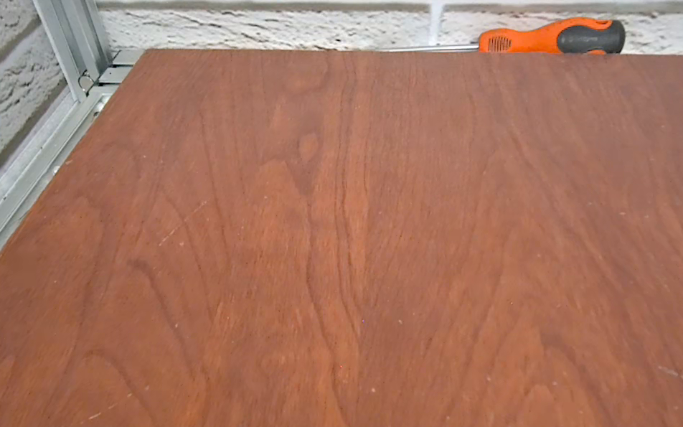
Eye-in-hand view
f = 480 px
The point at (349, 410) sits 17.6 centimeters from the camera.
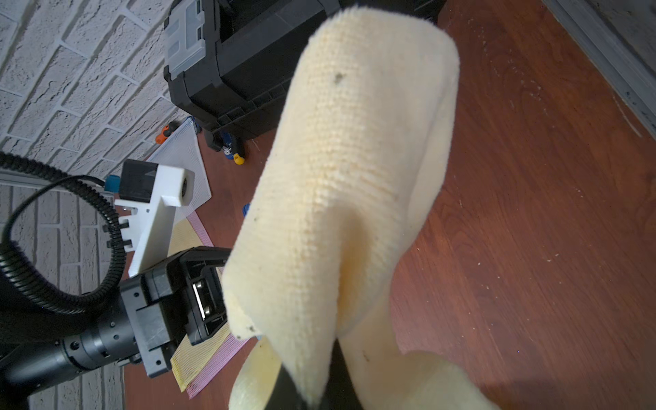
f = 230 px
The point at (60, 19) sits 40.6 centimeters from the camera.
